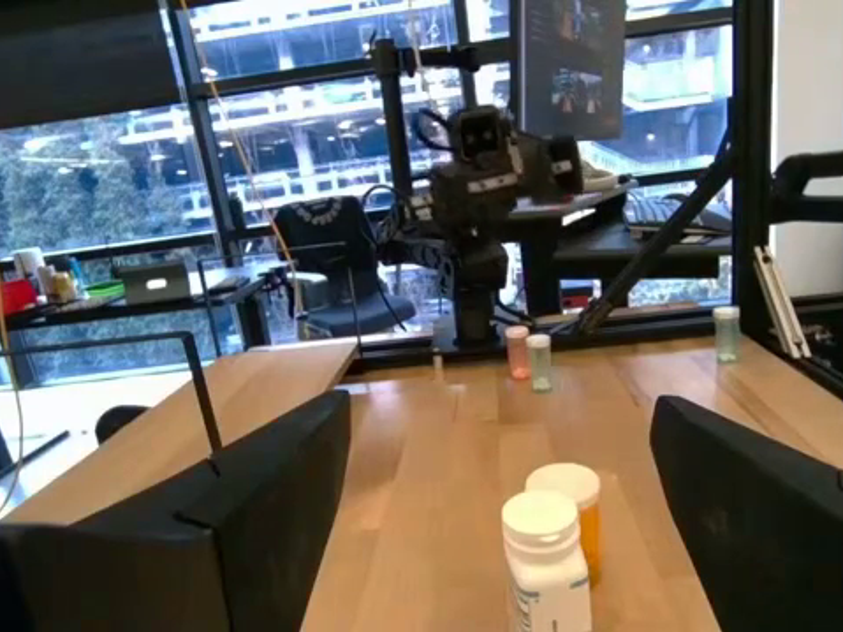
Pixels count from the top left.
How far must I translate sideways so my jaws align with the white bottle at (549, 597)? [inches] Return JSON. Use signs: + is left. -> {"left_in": -1.5}
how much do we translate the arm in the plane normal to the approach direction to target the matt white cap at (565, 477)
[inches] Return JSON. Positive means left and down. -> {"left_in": -2.3, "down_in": 6.1}
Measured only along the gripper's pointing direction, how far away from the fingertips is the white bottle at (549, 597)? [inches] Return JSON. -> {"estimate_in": 4.7}
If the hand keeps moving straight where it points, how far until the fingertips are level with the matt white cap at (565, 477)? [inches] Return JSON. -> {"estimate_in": 7.9}
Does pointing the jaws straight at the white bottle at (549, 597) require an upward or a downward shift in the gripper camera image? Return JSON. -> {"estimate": "down"}
